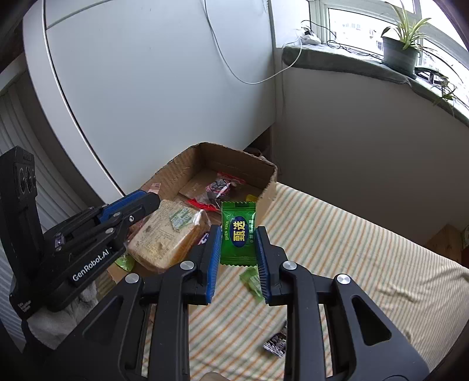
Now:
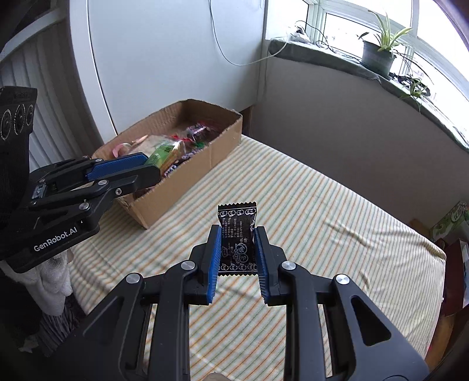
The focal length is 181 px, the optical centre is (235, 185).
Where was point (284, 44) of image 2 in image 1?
[299, 51]
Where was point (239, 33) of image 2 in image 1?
[247, 45]
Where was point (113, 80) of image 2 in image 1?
[102, 132]
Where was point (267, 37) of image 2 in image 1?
[277, 45]
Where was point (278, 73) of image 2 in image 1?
[297, 86]
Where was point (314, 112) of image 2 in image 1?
[342, 127]
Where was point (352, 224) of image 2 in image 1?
[403, 282]
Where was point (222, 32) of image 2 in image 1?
[228, 47]
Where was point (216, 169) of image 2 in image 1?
hidden
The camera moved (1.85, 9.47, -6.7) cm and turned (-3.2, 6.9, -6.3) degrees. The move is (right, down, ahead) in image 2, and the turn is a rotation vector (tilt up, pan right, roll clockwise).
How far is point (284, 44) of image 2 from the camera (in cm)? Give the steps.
Same point in image 1: (299, 51)
Lens distortion: too large to triangulate
Depth by eye ≈ 51.3 cm
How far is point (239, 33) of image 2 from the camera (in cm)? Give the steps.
Same point in image 1: (247, 45)
Lens distortion: too large to triangulate
Depth by eye ≈ 45.2 cm
